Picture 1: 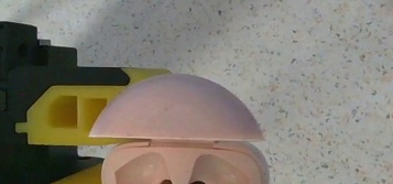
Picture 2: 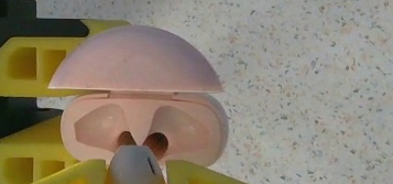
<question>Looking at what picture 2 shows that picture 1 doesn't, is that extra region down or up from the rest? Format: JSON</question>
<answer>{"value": "down"}</answer>
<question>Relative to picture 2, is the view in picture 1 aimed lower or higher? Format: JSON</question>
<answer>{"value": "higher"}</answer>
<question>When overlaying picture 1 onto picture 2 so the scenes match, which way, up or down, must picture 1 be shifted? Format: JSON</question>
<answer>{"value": "up"}</answer>
